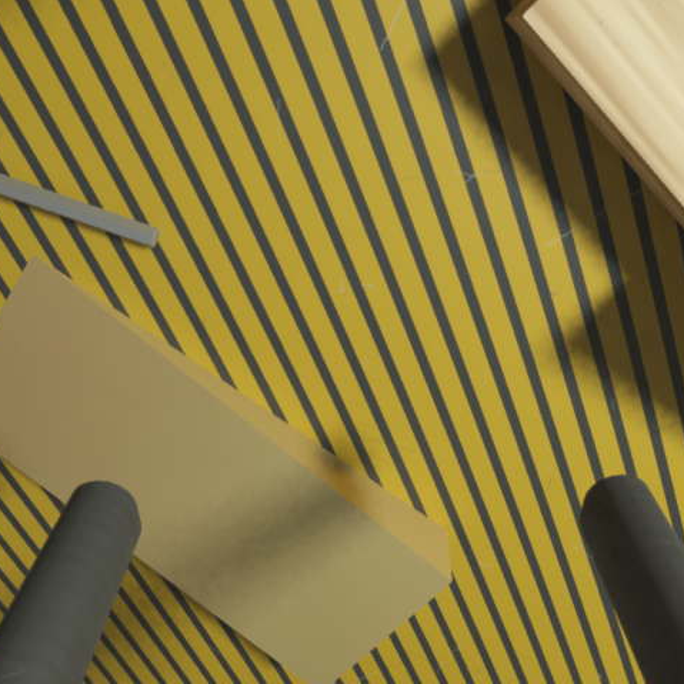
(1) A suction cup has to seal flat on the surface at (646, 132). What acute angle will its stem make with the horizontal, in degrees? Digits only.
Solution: 90
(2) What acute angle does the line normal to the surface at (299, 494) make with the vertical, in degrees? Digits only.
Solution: 8
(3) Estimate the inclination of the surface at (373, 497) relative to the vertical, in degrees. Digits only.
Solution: 0
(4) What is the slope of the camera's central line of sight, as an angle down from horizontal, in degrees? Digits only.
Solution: 64
